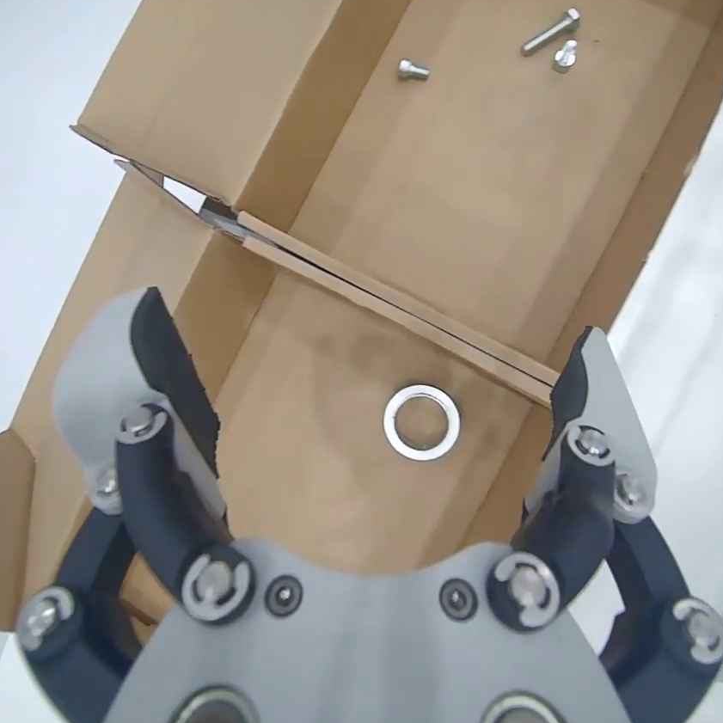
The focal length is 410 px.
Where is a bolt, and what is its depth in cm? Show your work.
Location: (569, 22)
Endpoints: (525, 55), (578, 13)
Span in the image = sqrt((578 - 525)^2 + (55 - 13)^2) = 68 px
True span ≈ 4.2 cm
Depth = focal length * true span / span in the image = 410 * 4.2 / 68 = 25.3 cm
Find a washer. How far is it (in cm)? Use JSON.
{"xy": [413, 391], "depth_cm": 26.8}
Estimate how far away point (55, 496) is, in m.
0.29
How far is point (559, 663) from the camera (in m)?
0.05
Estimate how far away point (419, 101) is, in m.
0.29
